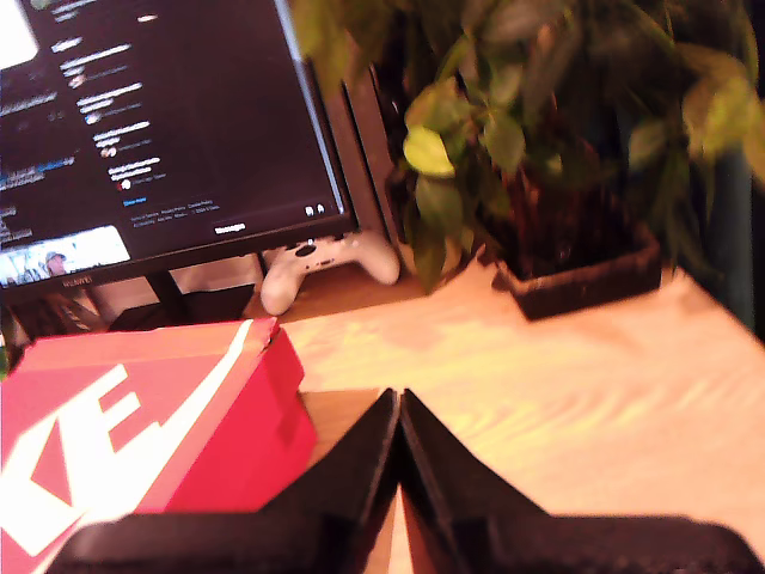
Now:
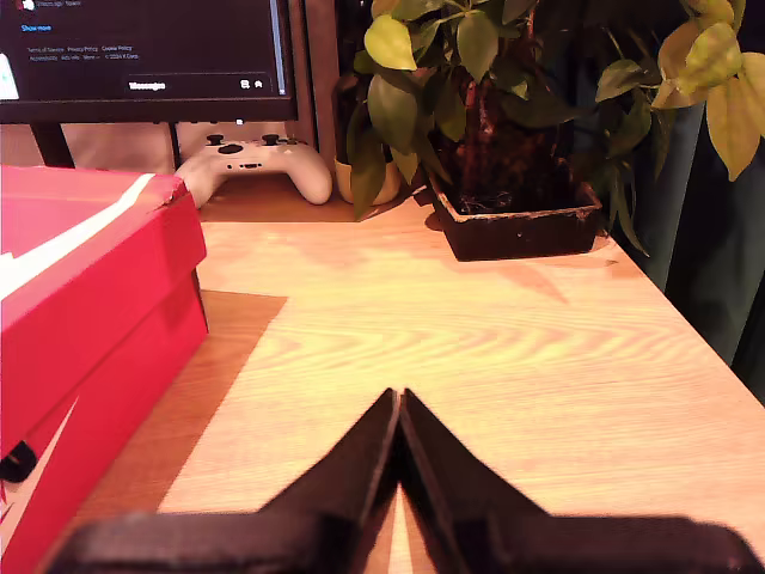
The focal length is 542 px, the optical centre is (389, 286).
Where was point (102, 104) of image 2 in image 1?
[196, 250]
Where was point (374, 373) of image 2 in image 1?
hidden
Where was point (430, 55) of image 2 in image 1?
[465, 151]
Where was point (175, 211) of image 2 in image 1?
[274, 350]
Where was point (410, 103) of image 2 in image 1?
[454, 196]
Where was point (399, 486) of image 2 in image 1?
on the gripper
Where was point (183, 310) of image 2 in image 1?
[294, 427]
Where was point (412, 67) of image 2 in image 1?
[450, 168]
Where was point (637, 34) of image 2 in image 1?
[658, 89]
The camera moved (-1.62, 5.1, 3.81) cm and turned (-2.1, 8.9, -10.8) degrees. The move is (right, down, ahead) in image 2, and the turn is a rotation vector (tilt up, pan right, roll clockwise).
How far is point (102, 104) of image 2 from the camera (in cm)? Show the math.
In image 1: (196, 250)
Lens distortion: small
Without the rotation = (196, 250) rotated by (2.1, -8.9, 10.8) degrees = (107, 180)
Shift in y = 180 - 104 = 76 px
Pixels from centre = 180 - 286 = -106 px
Depth = (focal length * move down - pixels from centre * move ahead) / shift = (542 * 5.1 - (-106) * 3.81) / 76 = (2764.2 - (-403.86)) / 76 = 3168.06 / 76 = 41.7 cm
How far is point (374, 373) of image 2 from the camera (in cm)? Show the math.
In image 1: hidden, so can't triangulate
Depth by eye ~ 33.8 cm
